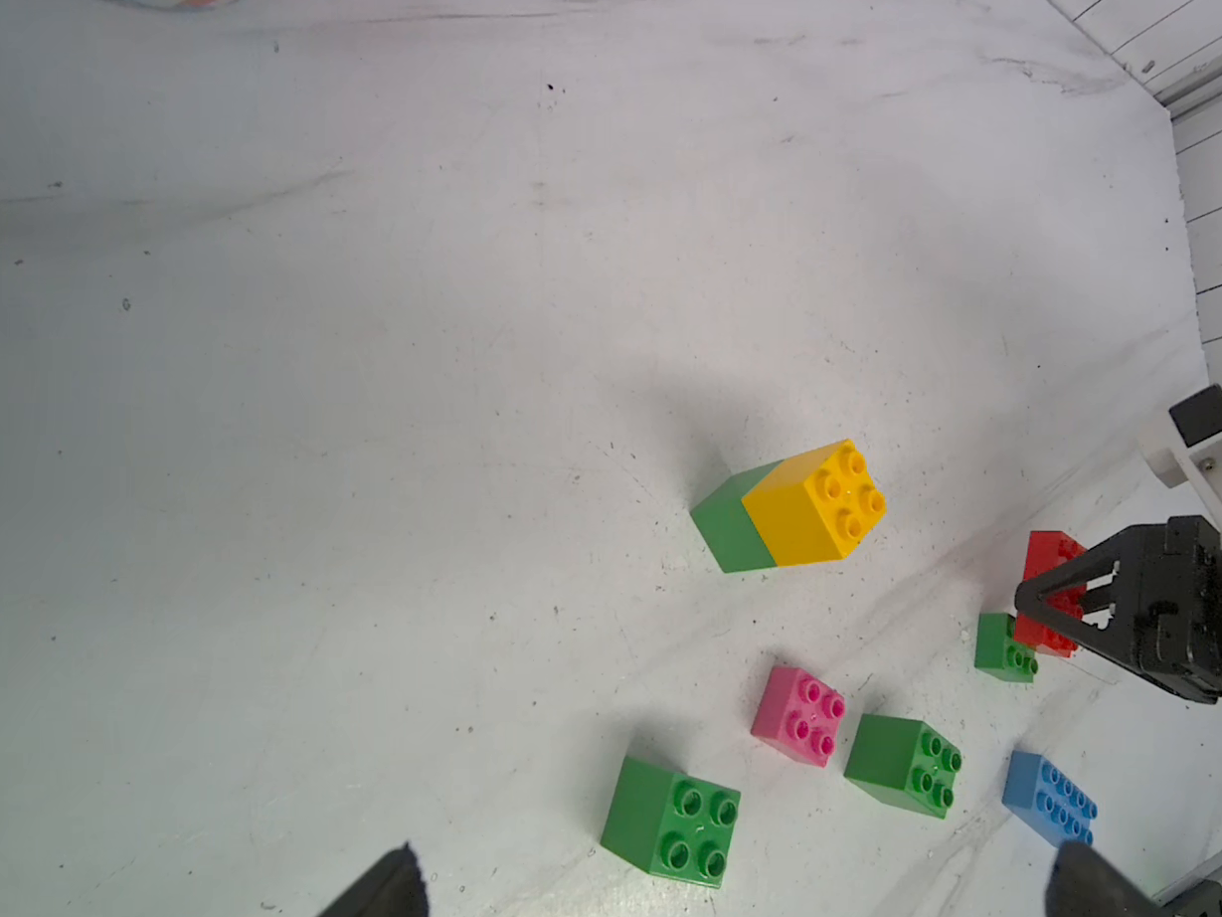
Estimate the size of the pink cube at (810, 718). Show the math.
True span ≈ 3.7 cm
Opposite edges: (762, 701), (838, 728)
Span in the image = √((838 - 762)² + (728 - 701)²) = 81 px
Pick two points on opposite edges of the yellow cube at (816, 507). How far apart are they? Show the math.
True span ≈ 4.6 cm
Opposite edges: (761, 535), (871, 480)
Span in the image = √((871 - 761)² + (535 - 480)²) = 123 px
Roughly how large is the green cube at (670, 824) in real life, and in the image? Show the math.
True span ≈ 4.6 cm
Opposite edges: (610, 806), (729, 843)
Span in the image = √((729 - 610)² + (843 - 806)²) = 125 px
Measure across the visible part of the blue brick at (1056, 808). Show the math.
True span ≈ 6.6 cm
Opposite edges: (1009, 768), (1093, 839)
Span in the image = √((1093 - 1009)² + (839 - 768)²) = 110 px
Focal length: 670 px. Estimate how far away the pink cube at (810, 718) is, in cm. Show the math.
Depth = focal length × true span / span in the image = 670 × 3.7 / 81 = 30.6 cm
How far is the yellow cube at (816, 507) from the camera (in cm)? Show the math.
Depth = focal length × true span / span in the image = 670 × 4.6 / 123 = 25.1 cm
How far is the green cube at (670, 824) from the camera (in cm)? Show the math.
Depth = focal length × true span / span in the image = 670 × 4.6 / 125 = 24.7 cm
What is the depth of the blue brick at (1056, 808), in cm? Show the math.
Depth = focal length × true span / span in the image = 670 × 6.6 / 110 = 40.2 cm
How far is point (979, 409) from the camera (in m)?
0.446
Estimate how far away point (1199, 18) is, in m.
0.670
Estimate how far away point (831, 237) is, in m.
0.385
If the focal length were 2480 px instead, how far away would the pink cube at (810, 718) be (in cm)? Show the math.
Depth = focal length × true span / span in the image = 2480 × 3.7 / 81 = 113.3 cm
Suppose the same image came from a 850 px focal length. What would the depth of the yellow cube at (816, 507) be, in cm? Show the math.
Depth = focal length × true span / span in the image = 850 × 4.6 / 123 = 31.8 cm
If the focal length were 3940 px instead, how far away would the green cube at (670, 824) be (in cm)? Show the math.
Depth = focal length × true span / span in the image = 3940 × 4.6 / 125 = 145.0 cm
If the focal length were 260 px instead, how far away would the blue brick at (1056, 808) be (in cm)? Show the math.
Depth = focal length × true span / span in the image = 260 × 6.6 / 110 = 15.6 cm
